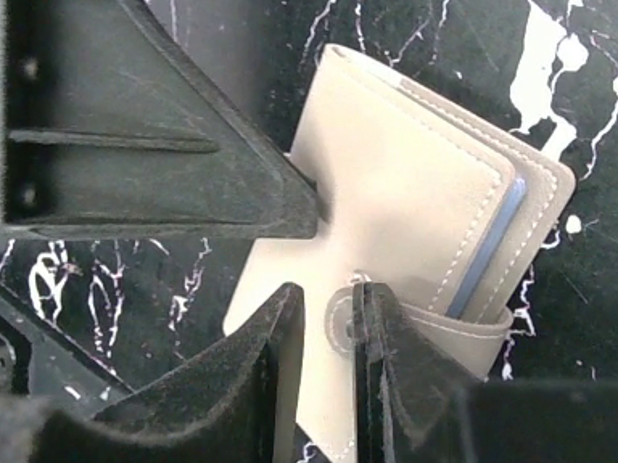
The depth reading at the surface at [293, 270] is 7.8 inches.
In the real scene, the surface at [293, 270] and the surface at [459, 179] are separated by 2.6 inches, point to point.
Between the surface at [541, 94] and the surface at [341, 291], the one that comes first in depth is the surface at [541, 94].
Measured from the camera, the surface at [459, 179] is 6.0 inches away.
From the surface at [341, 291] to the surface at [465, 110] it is 2.4 inches.
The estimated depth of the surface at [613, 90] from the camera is 5.8 inches.
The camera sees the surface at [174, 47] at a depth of 6.2 inches.
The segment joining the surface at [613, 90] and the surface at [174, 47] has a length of 4.2 inches.
